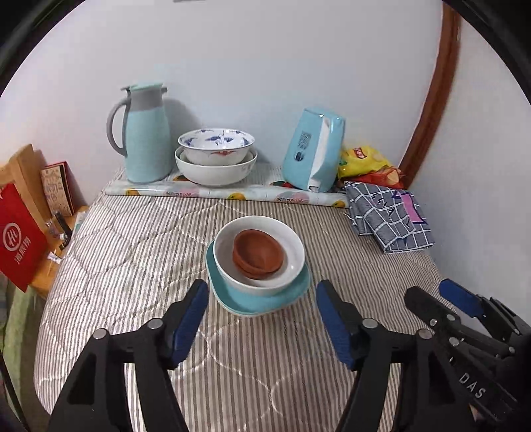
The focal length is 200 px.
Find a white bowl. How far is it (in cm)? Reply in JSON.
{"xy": [292, 263], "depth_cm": 27.8}
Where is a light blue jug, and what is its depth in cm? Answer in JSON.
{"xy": [144, 136], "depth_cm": 36.3}
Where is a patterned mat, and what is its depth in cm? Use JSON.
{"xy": [232, 192], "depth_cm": 43.1}
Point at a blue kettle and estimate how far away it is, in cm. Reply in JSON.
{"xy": [314, 152], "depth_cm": 43.2}
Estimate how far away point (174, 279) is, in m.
0.294
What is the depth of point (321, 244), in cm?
39.6
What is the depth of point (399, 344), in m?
0.062
